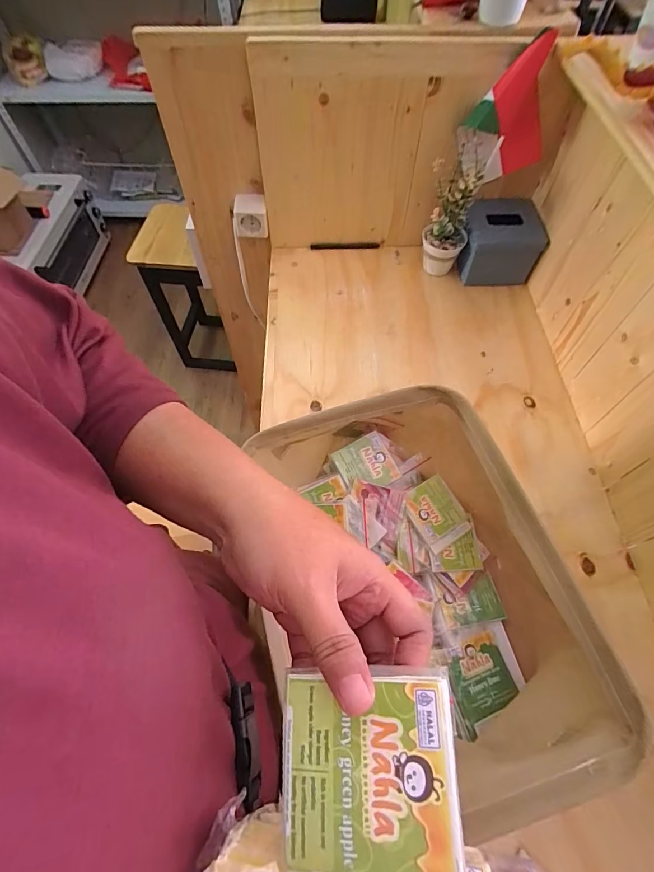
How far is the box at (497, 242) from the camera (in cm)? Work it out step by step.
Edge pixels: (465, 244), (548, 244)
Physical size ≈ 15.2 cm
Apparent size = 548 − 465 = 83 px
Focal length ≈ 410 px
Depth = focal length × physical size / apparent size = 410 × 15.2 / 83 = 75.1 cm
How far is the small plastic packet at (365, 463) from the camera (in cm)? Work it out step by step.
Edge pixels: (337, 471), (389, 441)
Physical size ≈ 7.4 cm
Apparent size = √((389 − 337)² + (471 − 441)²) = 60 px
Depth = focal length × physical size / apparent size = 410 × 7.4 / 60 = 50.6 cm
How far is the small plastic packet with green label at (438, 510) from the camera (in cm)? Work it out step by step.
Edge pixels: (416, 486), (453, 542)
Physical size ≈ 8.1 cm
Apparent size = √((453 − 416)² + (542 − 486)²) = 67 px
Depth = focal length × physical size / apparent size = 410 × 8.1 / 67 = 49.6 cm
